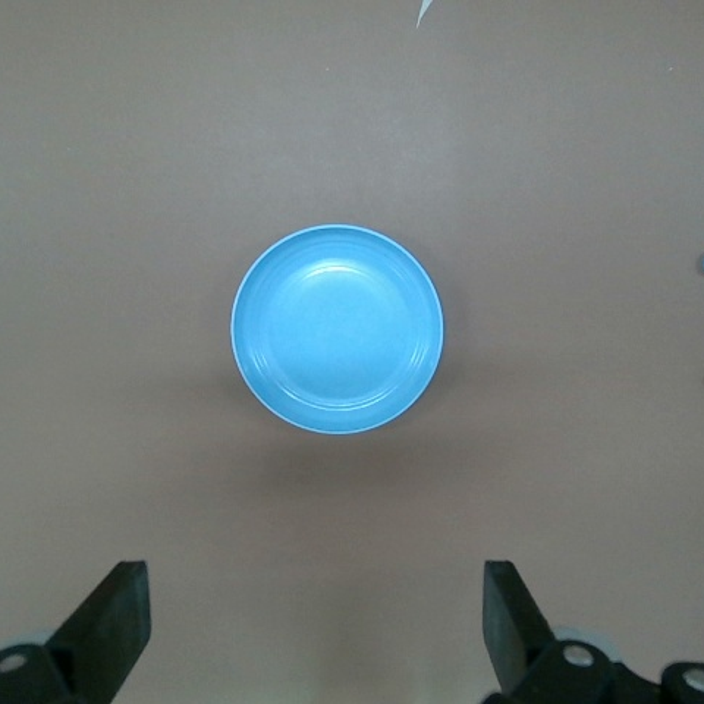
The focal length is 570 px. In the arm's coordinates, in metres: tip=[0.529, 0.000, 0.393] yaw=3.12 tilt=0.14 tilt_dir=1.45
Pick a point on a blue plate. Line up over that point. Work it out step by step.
Blue plate: pixel (338, 319)
Spot straight below the gripper: (347, 333)
Offset right in the picture ≈ -0.009 m
Offset up in the picture ≈ 0.014 m
Picture right, in the arm's axes = (cos(yaw), sin(yaw)) = (cos(3.12), sin(3.12)) = (-1.000, 0.022)
Picture up, in the arm's axes = (-sin(yaw), cos(yaw)) = (-0.022, -1.000)
Move = offset right · picture right + offset up · picture up = -0.009 · (-1.000, 0.022) + 0.014 · (-0.022, -1.000) = (0.009, -0.014) m
Goal = tip + move = (0.529, 0.000) + (0.009, -0.014) = (0.538, -0.014) m
Distance to move = √(0.009² + (-0.014)²) = 0.017 m
Lined up to begin with (within 0.02 m)? 0.017 < 0.02, so yes
